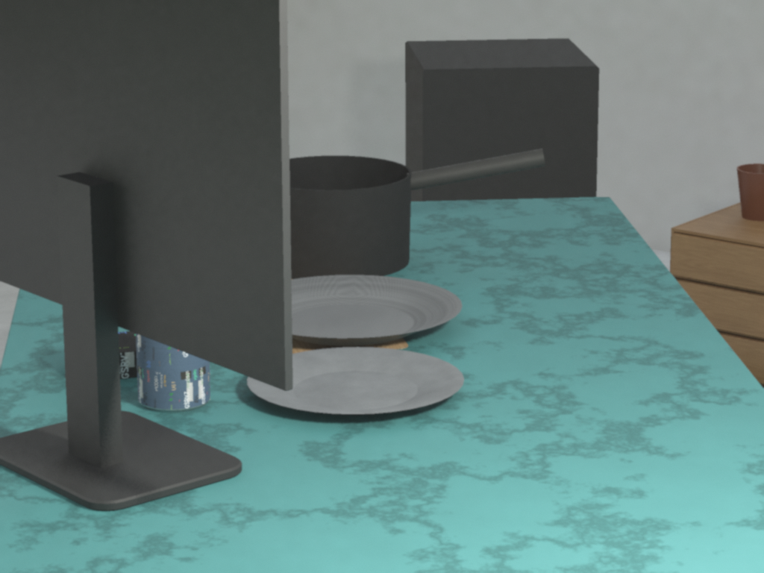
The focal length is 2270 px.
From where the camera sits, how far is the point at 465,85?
4704 mm

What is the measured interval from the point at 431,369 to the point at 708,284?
76.52 inches

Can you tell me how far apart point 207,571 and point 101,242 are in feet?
1.117

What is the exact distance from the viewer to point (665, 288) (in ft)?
9.001

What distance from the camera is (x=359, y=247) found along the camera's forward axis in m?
2.772

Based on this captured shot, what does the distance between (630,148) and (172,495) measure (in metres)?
3.923

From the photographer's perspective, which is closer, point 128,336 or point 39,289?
point 39,289

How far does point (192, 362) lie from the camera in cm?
228.9

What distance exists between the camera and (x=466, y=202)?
3.176 meters

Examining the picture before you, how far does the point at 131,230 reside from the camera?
6.733ft

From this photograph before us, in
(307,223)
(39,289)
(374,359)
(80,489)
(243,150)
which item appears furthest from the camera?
(307,223)

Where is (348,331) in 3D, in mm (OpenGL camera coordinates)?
(-38, -51, -2558)

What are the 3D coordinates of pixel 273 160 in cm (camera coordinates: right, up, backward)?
(-9.0, 10.4, -186.9)

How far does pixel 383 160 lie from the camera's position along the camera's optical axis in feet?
9.548

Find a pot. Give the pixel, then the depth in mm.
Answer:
(367,214), 2764 mm

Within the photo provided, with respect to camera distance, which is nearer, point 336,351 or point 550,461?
point 550,461

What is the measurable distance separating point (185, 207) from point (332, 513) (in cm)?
30.5

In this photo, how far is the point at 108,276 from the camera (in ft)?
6.815
